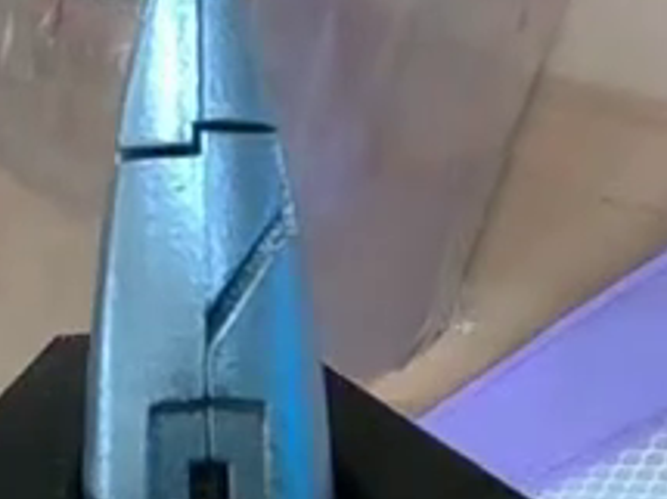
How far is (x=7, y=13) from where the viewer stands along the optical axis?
12.2 centimetres

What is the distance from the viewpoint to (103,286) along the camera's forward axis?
74mm

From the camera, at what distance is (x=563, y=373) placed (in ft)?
0.76

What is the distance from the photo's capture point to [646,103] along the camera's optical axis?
8.34 inches

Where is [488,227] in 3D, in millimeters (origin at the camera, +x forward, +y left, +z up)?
(233, -32, 5)

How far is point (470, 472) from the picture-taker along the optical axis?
0.08 m

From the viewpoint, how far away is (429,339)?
239mm

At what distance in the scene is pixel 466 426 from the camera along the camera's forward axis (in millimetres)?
246

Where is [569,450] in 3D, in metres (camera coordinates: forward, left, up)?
(0.237, -0.048, -0.043)

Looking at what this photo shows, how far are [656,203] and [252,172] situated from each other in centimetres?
15.4

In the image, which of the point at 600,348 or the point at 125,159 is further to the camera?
the point at 600,348

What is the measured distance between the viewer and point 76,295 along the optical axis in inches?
5.13

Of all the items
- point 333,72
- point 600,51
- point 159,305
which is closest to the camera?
point 159,305

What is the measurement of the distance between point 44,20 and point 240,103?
52mm

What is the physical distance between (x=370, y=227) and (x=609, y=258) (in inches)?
2.70

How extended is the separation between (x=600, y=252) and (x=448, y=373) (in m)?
0.04

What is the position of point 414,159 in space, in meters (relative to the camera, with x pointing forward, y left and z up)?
(0.177, -0.013, 0.015)

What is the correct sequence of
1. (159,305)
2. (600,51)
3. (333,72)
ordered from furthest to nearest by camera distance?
(600,51)
(333,72)
(159,305)

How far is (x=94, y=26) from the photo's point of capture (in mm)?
117

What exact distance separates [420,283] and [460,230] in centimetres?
1.5

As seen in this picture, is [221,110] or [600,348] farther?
[600,348]

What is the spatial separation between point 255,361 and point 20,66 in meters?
0.07

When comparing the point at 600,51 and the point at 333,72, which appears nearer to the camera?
the point at 333,72
